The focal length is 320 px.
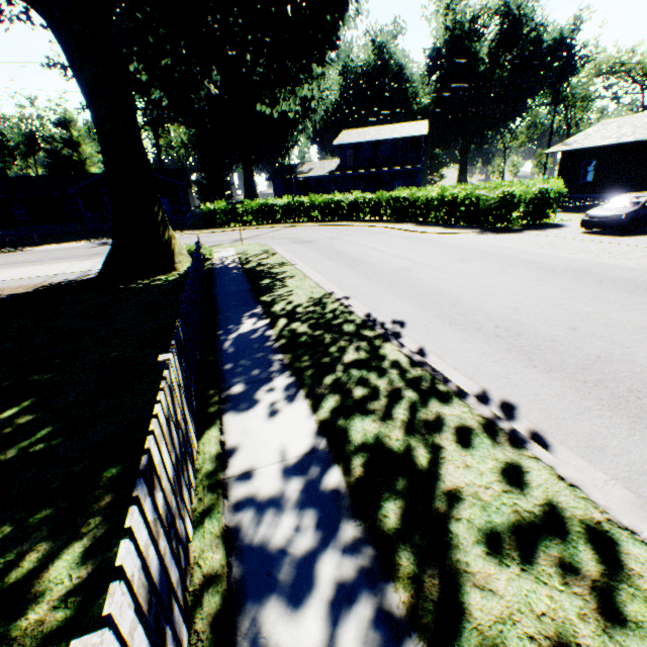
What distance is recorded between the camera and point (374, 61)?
211ft

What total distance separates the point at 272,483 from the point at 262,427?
901 mm

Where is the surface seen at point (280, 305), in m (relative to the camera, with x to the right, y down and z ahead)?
(-1.11, -0.46, 8.38)

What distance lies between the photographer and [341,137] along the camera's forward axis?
42719mm

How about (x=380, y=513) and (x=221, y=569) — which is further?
(x=380, y=513)

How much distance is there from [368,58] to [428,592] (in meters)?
85.2

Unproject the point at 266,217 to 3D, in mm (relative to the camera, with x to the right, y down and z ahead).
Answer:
(-5542, -10251, 31391)

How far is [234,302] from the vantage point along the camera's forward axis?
891 cm

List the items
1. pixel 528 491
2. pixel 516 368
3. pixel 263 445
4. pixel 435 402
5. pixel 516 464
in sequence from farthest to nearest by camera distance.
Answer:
pixel 516 368 > pixel 435 402 > pixel 263 445 > pixel 516 464 > pixel 528 491

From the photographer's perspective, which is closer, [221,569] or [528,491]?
[221,569]

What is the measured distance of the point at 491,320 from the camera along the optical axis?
6863mm

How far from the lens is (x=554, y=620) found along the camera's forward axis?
2.12m

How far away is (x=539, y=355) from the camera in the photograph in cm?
544

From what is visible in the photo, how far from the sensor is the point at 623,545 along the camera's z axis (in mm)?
2510

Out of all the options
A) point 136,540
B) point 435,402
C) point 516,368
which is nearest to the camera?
point 136,540

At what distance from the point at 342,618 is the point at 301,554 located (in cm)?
53

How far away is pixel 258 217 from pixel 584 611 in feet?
107

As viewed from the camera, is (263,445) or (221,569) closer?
(221,569)

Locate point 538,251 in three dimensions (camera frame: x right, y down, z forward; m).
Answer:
(8.39, -2.82, 12.64)

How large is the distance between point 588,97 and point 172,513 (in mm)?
98469

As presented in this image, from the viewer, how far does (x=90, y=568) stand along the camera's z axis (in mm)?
2715

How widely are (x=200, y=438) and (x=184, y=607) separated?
76.1 inches

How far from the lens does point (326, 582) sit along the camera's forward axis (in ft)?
7.92
